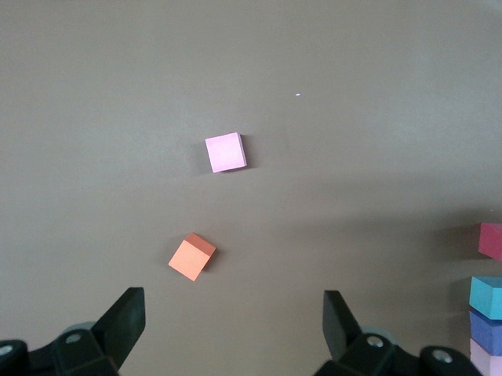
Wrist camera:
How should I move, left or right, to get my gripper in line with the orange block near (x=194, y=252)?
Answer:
Left
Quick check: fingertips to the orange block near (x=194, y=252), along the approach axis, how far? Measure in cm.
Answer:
40.2 centimetres
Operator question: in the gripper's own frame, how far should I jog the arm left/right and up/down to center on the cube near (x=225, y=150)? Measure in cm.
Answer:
Left 4.1 centimetres, then up 10.1 centimetres
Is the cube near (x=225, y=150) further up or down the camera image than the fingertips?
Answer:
Up
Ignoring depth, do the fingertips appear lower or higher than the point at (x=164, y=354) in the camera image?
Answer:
Higher
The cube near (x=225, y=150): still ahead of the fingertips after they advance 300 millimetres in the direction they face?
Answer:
Yes
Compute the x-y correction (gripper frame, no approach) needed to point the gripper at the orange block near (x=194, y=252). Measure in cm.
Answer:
Left 10.2 centimetres, then down 8.9 centimetres
